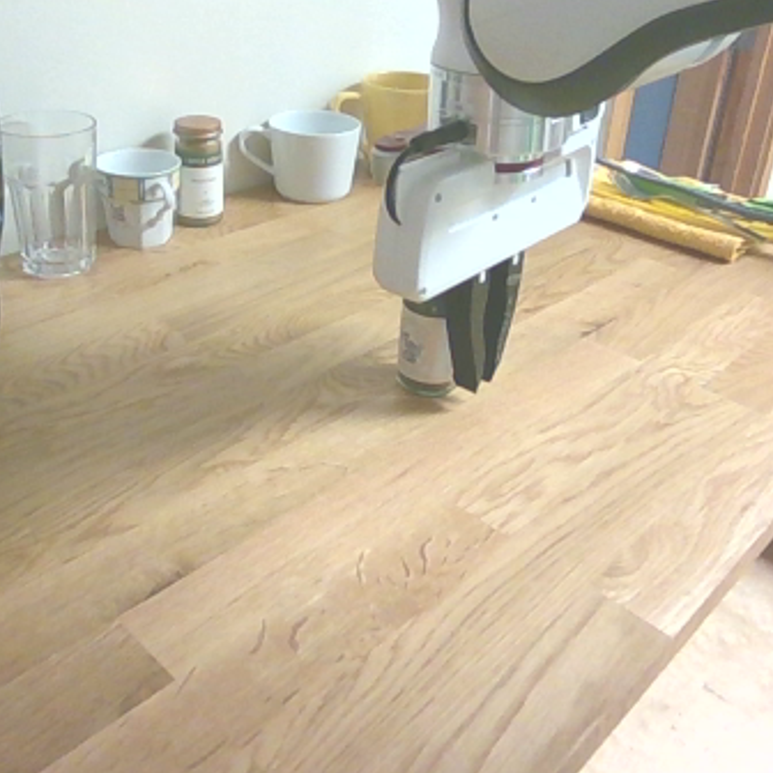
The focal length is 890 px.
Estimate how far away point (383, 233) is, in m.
0.52
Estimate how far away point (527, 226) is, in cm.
59.2
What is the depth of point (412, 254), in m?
0.51
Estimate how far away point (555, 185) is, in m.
0.60
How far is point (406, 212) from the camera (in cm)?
50.9
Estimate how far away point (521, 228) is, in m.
0.59
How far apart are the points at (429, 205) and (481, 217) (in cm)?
5.8
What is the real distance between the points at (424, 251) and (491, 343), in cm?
14.8
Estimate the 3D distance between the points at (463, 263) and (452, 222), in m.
0.03
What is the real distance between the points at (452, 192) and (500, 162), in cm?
4.7
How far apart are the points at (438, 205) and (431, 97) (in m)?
0.08
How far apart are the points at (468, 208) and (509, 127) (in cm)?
5.4
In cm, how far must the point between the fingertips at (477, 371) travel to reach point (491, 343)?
2.2
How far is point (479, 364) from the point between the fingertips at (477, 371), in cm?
2.5
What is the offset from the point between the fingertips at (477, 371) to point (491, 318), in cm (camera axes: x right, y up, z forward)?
0.8, 3.8, -1.1
